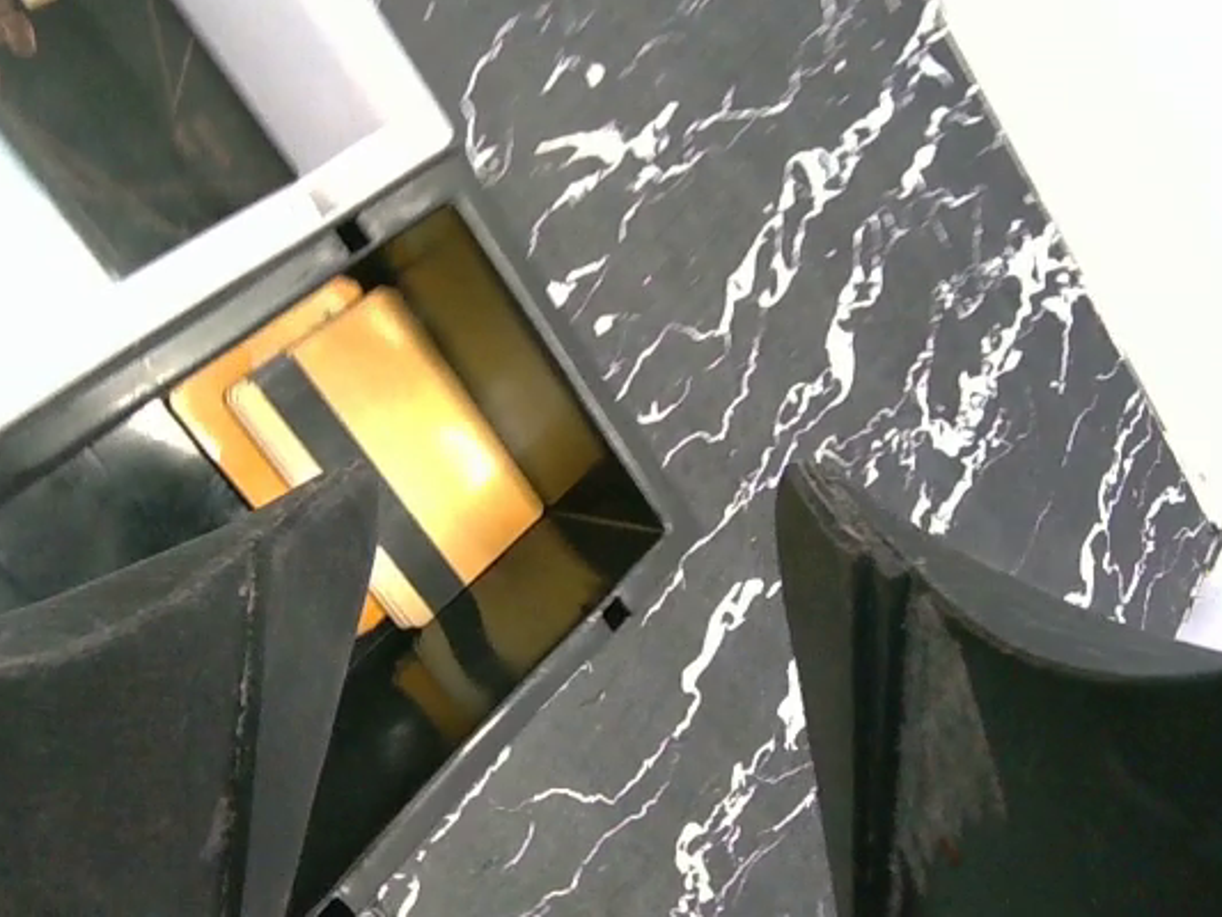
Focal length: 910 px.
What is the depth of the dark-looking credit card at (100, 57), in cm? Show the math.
True size ≈ 5.4 cm
Opposite edges: (0, 131), (172, 5)
Size in the image = √((172 − 0)² + (131 − 5)²) = 213 px
Depth = focal length × true size / size in the image = 910 × 5.4 / 213 = 23.1 cm
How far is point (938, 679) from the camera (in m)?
0.083
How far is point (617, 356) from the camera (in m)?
0.325
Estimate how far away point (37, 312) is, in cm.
22.4
